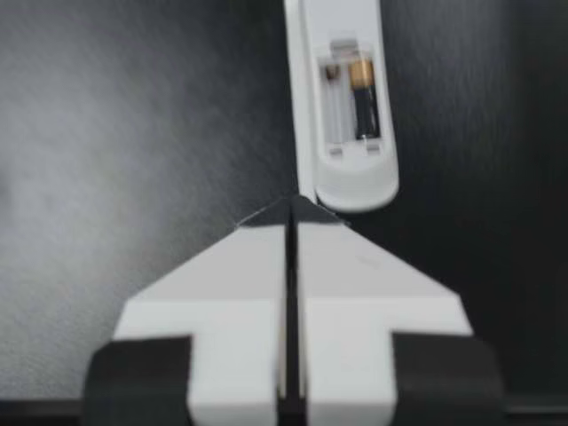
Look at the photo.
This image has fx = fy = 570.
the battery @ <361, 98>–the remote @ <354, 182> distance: 5cm
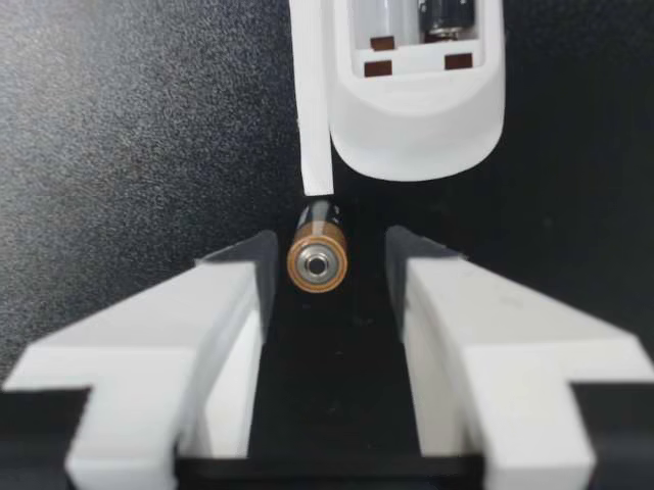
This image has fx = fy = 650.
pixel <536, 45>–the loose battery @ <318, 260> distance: 9cm
